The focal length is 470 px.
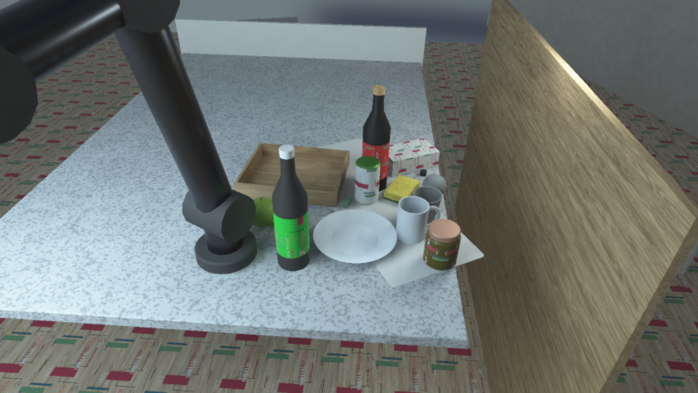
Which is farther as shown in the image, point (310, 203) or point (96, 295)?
point (310, 203)

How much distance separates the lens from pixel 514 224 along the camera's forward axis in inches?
63.67

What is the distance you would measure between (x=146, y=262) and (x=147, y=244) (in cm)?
6.6

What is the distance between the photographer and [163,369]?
185.2 cm

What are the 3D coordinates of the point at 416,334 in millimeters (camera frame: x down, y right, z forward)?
(276, 135, 941)

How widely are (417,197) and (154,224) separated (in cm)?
67.5

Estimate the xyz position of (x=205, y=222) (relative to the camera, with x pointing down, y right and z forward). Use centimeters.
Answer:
(5.6, -30.7, 100.5)

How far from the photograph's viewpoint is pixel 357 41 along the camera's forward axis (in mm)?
2232

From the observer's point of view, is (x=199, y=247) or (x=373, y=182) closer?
(x=199, y=247)

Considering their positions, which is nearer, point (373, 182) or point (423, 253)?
point (423, 253)

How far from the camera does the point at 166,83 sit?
77.8 centimetres

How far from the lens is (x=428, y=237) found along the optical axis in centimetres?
106.4

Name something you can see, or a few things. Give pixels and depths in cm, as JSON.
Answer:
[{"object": "tray", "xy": [308, 168], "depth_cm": 144.5}, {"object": "box", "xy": [411, 157], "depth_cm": 140.8}, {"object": "sponge", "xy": [400, 189], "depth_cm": 132.0}, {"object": "bottle", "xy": [378, 134], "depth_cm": 124.8}]

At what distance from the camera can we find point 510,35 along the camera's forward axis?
1788 mm

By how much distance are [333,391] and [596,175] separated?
124.1cm

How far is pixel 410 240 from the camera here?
1162mm

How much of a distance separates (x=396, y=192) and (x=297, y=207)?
15.85 inches

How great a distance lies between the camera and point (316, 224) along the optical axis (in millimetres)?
1227
